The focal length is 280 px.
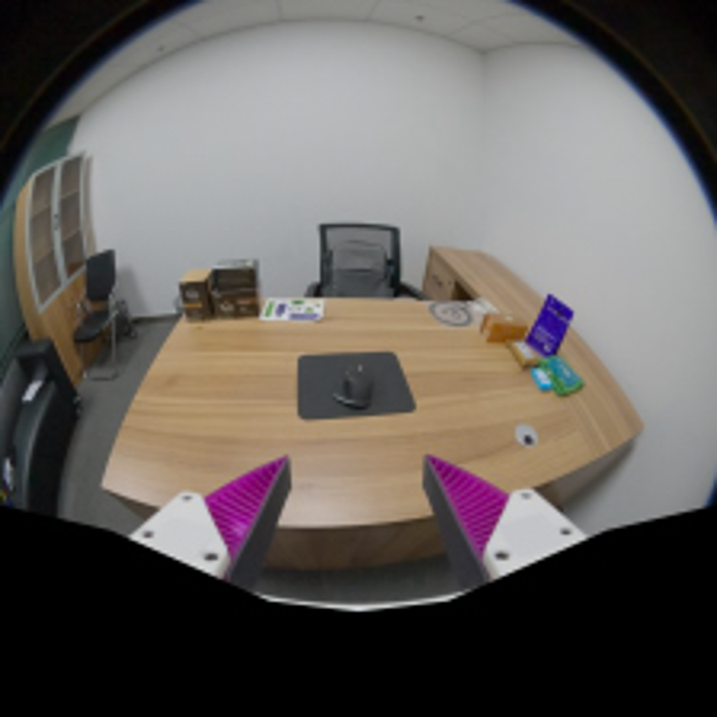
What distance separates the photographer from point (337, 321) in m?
0.85

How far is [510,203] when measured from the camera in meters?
1.40

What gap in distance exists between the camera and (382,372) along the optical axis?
68.3 cm

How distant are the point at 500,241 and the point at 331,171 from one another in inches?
48.56

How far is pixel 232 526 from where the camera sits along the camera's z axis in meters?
0.08

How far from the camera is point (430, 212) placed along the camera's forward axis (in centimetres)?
181.9

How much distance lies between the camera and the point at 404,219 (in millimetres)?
1840

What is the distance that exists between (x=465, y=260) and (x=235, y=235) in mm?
1579

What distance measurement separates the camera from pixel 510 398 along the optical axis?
650 mm

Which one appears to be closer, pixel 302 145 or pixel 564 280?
pixel 564 280

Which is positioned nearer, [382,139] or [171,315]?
[382,139]

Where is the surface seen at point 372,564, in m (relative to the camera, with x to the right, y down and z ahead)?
(0.053, 0.784, 0.839)

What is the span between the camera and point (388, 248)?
1.39m

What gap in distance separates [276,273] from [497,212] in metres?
1.67

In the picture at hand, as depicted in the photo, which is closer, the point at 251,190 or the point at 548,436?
the point at 548,436

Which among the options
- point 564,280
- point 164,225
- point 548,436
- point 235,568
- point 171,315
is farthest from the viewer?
point 171,315

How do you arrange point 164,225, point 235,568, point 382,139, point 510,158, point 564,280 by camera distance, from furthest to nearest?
point 164,225, point 382,139, point 510,158, point 564,280, point 235,568

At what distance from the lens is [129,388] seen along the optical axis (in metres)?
1.42

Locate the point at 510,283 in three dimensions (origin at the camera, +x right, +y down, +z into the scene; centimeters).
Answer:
(82.0, -40.0, 132.1)

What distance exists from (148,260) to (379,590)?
8.669ft

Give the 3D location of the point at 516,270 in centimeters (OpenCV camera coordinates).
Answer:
(97.3, -53.4, 146.9)

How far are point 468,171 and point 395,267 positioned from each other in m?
1.12

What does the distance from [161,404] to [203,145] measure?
6.093 ft
